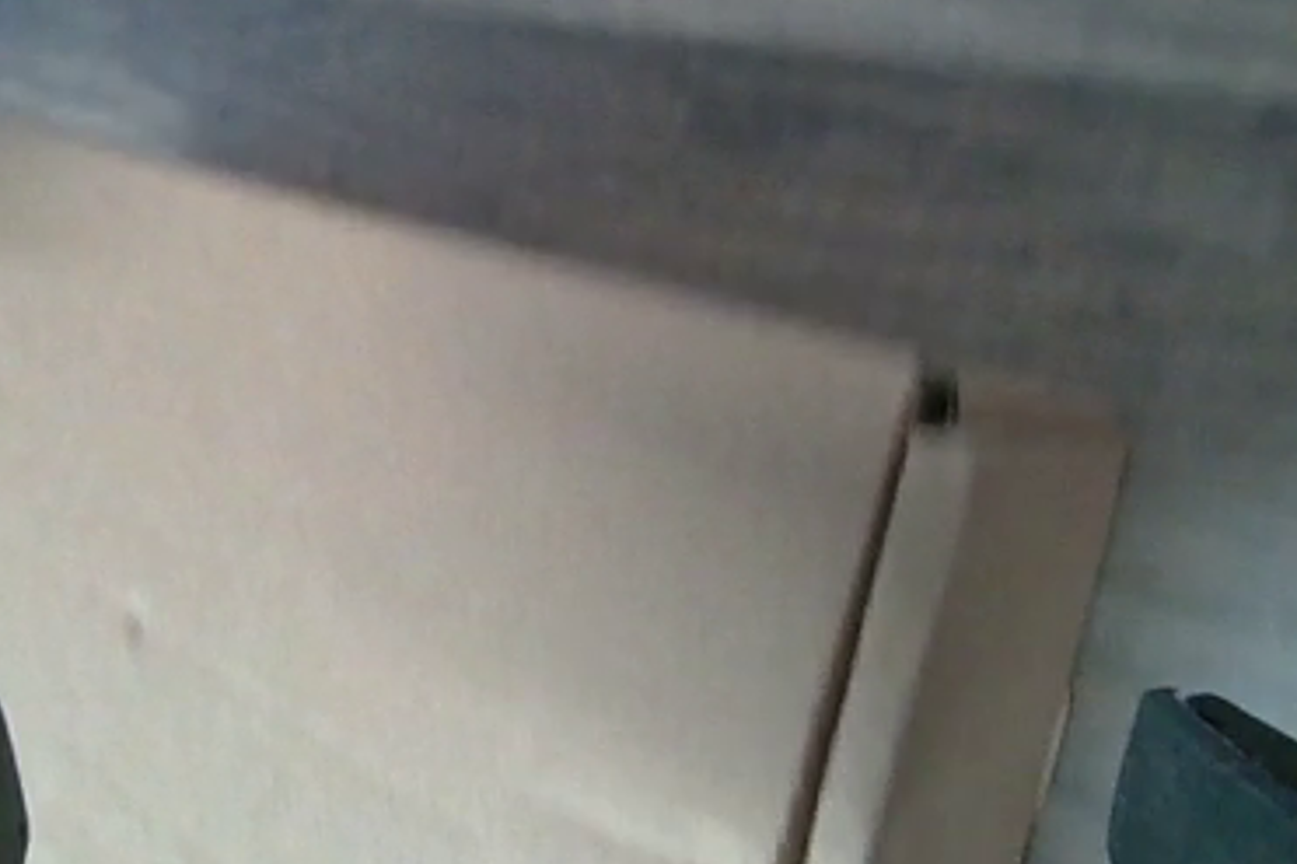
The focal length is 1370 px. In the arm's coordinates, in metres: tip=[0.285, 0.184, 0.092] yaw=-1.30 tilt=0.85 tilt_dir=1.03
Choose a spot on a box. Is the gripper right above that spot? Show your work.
Box: at (526, 666)
Going straight down, the gripper lands at: (765, 721)
Gap right in the picture ≈ -0.026 m
Gap up in the picture ≈ 0.002 m
Picture right, in the arm's axes = (cos(yaw), sin(yaw)) = (cos(-1.30), sin(-1.30)) = (0.267, -0.964)
Picture up, in the arm's axes = (-sin(yaw), cos(yaw)) = (0.964, 0.267)
Move = gap right · picture right + gap up · picture up = -0.026 · (0.267, -0.964) + 0.002 · (0.964, 0.267) = (-0.005, 0.026) m
Goal = tip + move = (0.285, 0.184) + (-0.005, 0.026) = (0.280, 0.210) m
Distance to move = √((-0.005)² + 0.026²) = 0.026 m
Lined up (within 0.02 m)? 0.026 ≥ 0.02, so no
